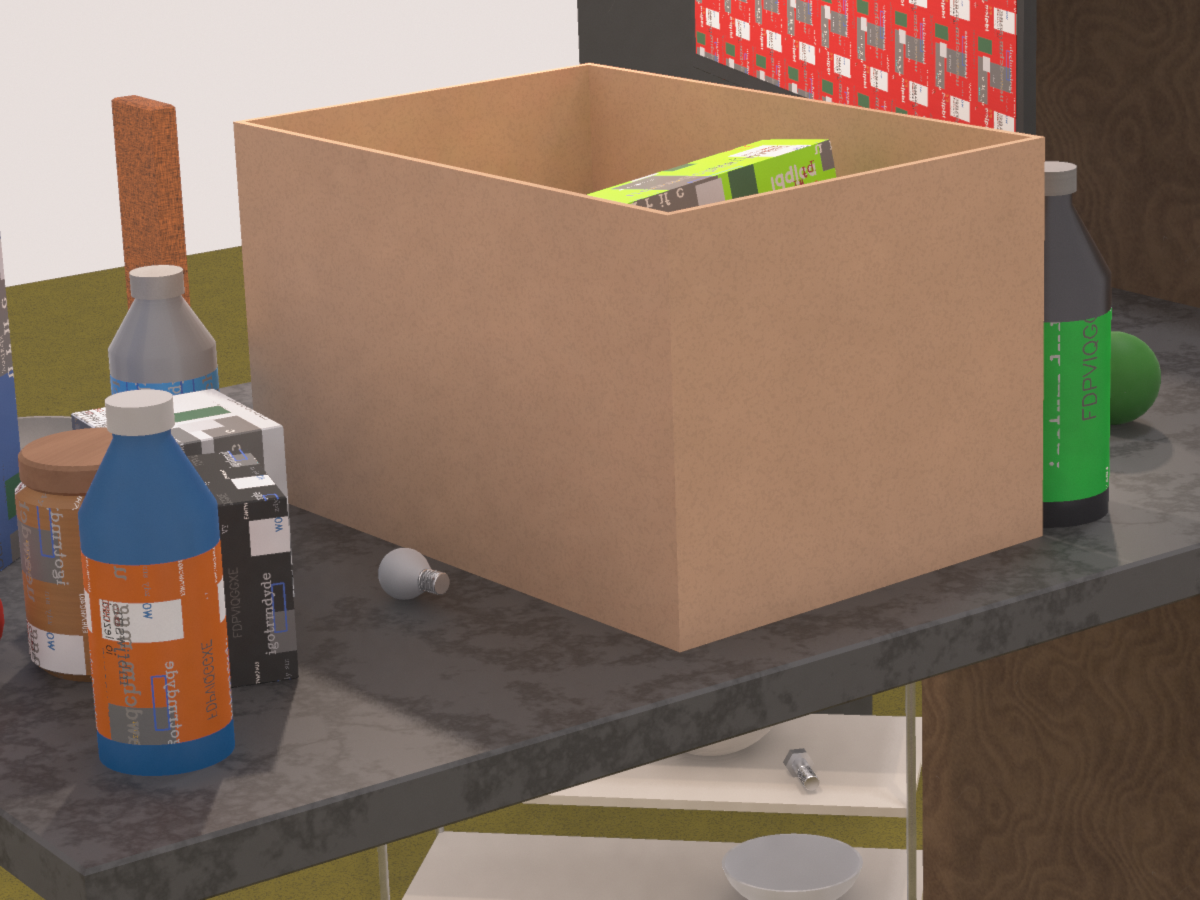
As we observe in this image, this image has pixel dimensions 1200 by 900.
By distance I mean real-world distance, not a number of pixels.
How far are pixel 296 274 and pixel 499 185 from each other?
208mm

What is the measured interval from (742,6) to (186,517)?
3.085 feet

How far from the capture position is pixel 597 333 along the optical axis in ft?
4.93

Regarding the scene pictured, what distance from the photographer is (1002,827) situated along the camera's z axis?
242.2cm

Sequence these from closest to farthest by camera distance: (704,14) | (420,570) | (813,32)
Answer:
(420,570), (813,32), (704,14)

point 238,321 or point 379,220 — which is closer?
point 379,220

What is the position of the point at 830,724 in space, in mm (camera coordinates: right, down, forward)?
(237, 282, 3125)

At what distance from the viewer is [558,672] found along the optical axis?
148.1 cm

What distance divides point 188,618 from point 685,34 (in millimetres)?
2364

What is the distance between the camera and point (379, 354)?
165.7 centimetres

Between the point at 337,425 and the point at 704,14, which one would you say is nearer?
the point at 337,425

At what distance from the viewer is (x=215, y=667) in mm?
1374

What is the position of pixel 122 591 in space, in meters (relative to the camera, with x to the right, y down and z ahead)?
(-0.212, 0.063, 1.349)

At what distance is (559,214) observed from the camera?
4.940 feet

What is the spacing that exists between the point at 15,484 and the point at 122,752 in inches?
13.38

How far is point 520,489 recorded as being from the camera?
5.184ft

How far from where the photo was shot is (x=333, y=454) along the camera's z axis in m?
1.72
